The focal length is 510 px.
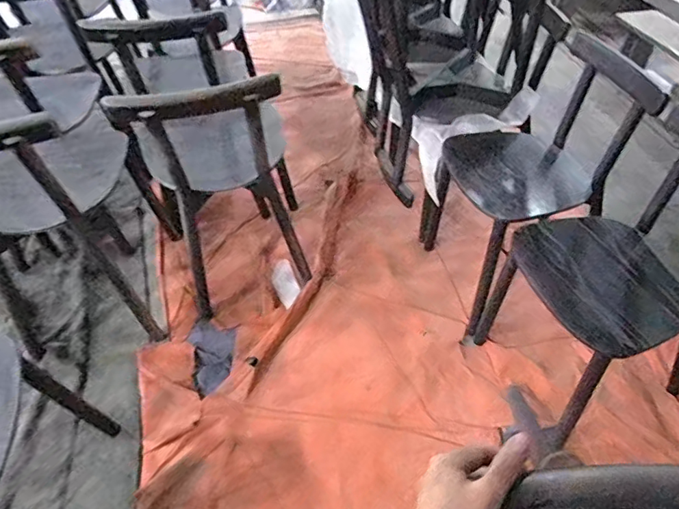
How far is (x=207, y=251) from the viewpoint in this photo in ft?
6.543

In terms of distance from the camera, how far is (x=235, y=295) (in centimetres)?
181.0

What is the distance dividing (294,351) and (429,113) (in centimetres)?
90.5

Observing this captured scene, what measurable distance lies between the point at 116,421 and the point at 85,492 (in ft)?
0.621

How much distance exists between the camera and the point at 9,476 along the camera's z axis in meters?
1.459

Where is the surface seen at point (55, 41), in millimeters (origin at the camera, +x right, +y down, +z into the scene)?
(-1048, -799, 2142)

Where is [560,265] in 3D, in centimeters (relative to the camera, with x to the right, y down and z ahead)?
(54.1, 2.6, 118.3)

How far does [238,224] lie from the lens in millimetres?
2088

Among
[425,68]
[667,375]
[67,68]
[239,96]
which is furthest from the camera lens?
[67,68]

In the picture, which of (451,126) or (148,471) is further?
(451,126)

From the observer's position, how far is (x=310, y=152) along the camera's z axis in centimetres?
257.9

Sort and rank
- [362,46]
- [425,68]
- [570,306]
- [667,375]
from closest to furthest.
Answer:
[570,306]
[667,375]
[425,68]
[362,46]

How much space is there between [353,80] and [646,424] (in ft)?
5.308

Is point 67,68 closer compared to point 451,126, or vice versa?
point 451,126

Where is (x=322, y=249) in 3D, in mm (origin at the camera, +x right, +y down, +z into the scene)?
(-54, -18, 1919)

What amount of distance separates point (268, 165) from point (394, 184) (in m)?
0.472

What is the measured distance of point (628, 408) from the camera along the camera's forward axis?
1.378 m

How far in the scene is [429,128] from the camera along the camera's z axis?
5.418 ft

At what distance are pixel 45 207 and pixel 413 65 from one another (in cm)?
120.9

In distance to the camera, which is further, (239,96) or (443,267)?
(443,267)

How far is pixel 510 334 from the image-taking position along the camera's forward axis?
1672 millimetres

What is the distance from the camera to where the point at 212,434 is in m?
1.477

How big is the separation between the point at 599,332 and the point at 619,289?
0.148 metres
